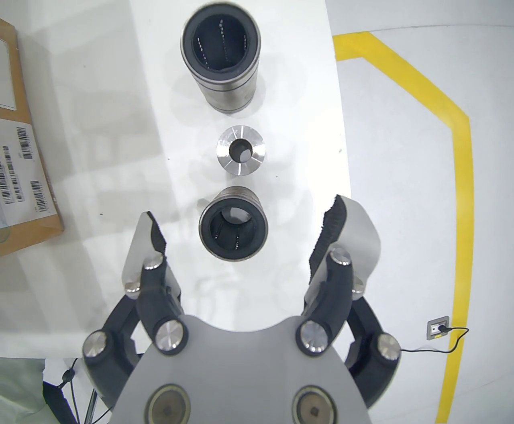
Q: Give three numbers, x, y, z, in centimeters: the position of the hollow metal bearing cylinder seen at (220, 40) relative to the camera, with axes x right, y down, z forward.
A: [-2.2, -12.5, 13.9]
Q: Identify the small metal bushing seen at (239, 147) and give its position relative to the camera as x, y, z in centimeters, using the axes x right, y down, z forward.
A: [-0.8, -4.5, 15.2]
